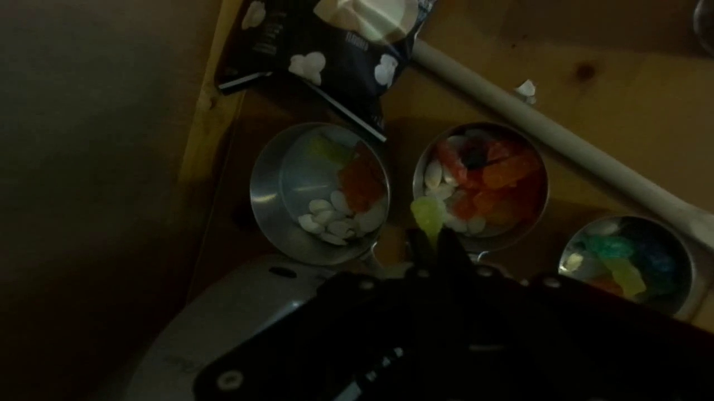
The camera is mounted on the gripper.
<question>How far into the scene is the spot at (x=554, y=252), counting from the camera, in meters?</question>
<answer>I'd say 0.239 m.</answer>
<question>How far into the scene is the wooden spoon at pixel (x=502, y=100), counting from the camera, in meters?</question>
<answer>I'd say 0.231 m.</answer>
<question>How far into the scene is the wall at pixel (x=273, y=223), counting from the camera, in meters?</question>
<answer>I'd say 0.256 m.</answer>
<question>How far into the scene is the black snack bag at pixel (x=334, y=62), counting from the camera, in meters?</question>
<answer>I'd say 0.210 m.</answer>
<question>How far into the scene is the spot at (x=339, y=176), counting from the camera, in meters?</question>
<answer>I'd say 0.262 m.</answer>
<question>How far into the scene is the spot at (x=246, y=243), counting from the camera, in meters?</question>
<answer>I'd say 0.303 m.</answer>
